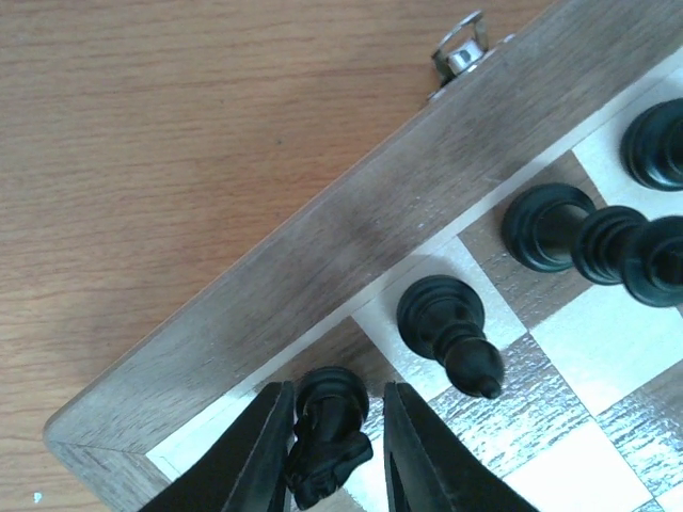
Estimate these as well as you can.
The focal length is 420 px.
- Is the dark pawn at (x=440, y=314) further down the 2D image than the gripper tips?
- No.
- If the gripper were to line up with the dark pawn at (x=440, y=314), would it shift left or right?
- Right.
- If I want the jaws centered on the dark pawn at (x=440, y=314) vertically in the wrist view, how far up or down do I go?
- 1.0in up.
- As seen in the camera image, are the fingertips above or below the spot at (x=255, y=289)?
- Below.
